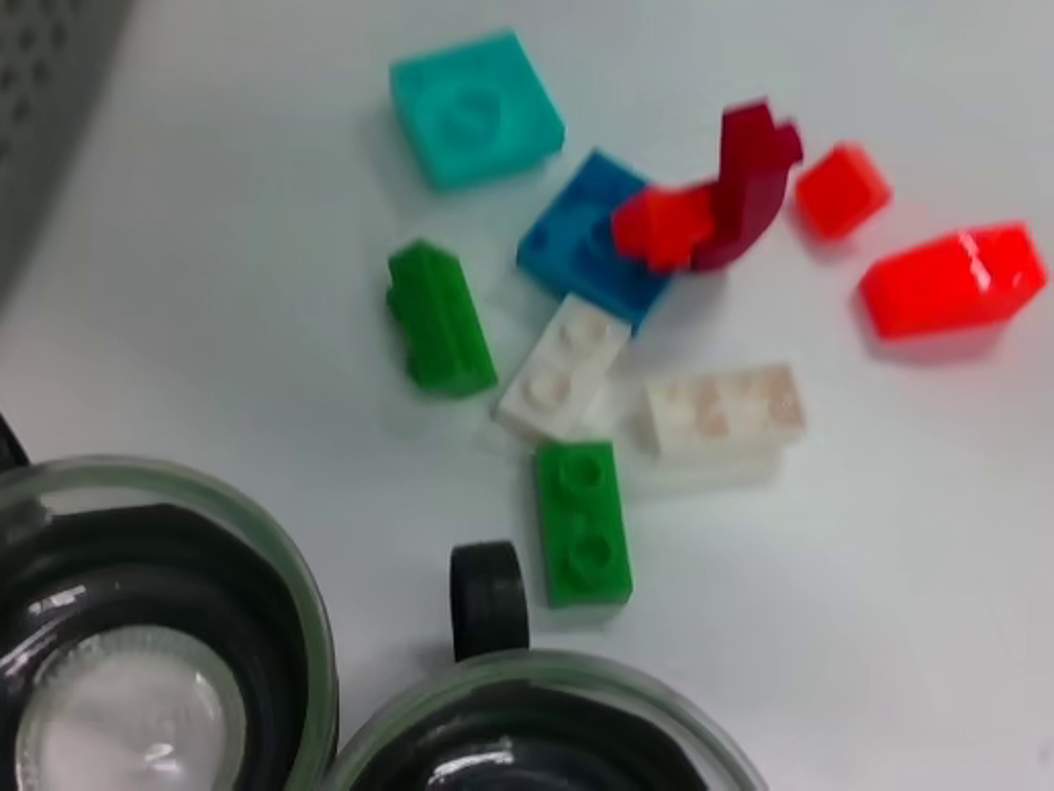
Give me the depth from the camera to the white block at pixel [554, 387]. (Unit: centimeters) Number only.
25.3
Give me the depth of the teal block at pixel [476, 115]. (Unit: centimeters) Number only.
28.5
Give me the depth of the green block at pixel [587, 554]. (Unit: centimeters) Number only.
23.9
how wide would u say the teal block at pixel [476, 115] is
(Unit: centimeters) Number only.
3.4
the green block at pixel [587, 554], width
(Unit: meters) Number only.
0.015
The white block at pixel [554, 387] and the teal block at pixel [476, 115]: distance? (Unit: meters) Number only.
0.070
